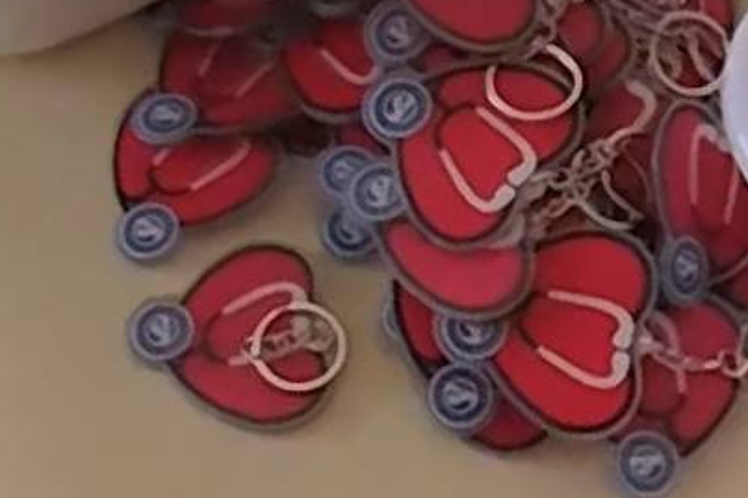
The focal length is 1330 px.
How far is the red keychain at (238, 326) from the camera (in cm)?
35.8
